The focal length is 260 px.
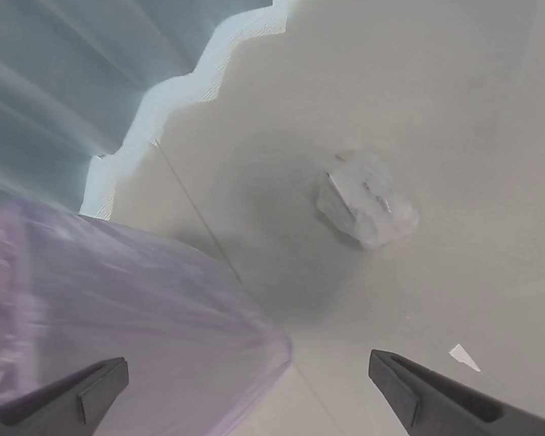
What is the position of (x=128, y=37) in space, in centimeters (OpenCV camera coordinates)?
(-25.0, -32.8, 37.7)

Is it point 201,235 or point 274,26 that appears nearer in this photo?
point 201,235

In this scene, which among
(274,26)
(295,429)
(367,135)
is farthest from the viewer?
(274,26)

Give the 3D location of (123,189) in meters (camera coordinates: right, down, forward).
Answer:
(-0.290, -0.059, 0.464)

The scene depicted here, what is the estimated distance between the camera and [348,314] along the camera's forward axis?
0.820 feet

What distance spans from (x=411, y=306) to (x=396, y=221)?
0.08 meters

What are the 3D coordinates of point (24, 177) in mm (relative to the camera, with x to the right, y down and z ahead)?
(-455, -82, 360)

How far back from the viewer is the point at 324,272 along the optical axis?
275mm

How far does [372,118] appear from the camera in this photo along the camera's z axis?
0.31 m

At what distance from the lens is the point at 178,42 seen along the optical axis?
408mm

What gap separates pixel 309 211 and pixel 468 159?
19.0 centimetres

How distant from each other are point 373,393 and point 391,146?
0.864 ft

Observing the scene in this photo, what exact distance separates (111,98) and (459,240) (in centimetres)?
57.2

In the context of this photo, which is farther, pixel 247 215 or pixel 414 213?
pixel 247 215

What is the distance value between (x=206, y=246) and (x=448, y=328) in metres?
0.30

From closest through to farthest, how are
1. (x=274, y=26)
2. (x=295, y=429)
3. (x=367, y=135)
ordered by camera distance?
(x=295, y=429) < (x=367, y=135) < (x=274, y=26)

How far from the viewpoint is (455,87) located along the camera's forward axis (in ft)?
0.91

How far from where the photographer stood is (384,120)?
30.5cm

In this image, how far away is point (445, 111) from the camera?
27.6 centimetres

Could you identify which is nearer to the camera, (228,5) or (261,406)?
(261,406)

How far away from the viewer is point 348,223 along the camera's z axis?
206mm

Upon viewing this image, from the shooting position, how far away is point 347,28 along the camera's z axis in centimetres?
38.1

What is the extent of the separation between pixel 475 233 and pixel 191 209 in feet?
1.18
